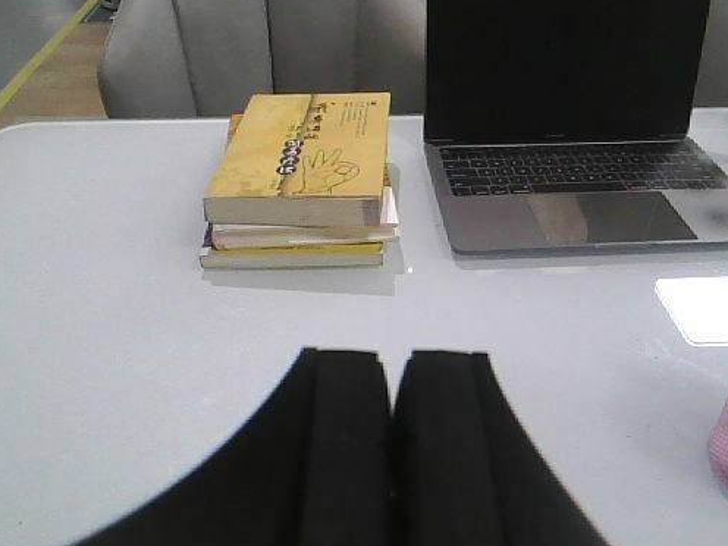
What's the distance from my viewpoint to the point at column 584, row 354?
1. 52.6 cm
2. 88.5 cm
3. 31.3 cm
1.

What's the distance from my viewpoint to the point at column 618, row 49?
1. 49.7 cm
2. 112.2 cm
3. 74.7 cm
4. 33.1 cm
3.

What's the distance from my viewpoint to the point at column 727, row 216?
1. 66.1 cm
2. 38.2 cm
1.

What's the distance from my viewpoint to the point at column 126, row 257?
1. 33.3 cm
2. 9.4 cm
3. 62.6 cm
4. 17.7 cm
3.

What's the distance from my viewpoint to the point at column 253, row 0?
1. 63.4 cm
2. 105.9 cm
2.

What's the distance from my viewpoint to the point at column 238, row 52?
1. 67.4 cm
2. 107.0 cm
2.

